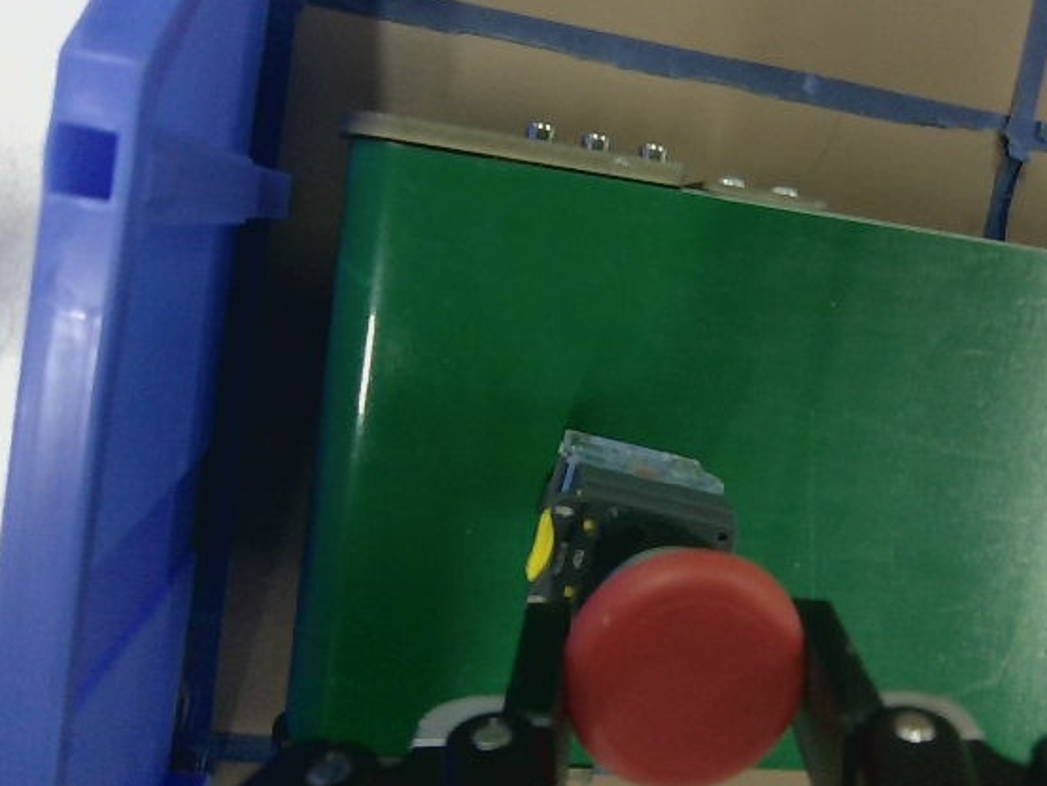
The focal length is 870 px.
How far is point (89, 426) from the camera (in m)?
0.137
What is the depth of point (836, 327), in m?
0.223
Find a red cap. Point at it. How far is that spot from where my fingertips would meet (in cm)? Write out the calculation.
Where the fingertips would meet: pixel (675, 657), depth ≈ 16.0 cm
Red cap: pixel (685, 650), depth ≈ 12.8 cm
Ahead = object depth − fingertip depth = 12.8 − 16.0 = -3.2 cm
Right of the fingertips ≈ -0.1 cm
Down from the fingertips ≈ -1.3 cm
Distance = √(ahead² + right² + down²) = √((-3.2)² + (-0.1)² + (-1.3)²) = 3.5 cm
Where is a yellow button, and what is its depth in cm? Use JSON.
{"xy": [547, 537], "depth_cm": 16.5}
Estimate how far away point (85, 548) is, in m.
0.141
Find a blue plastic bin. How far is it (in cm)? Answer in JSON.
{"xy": [152, 178], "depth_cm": 14.4}
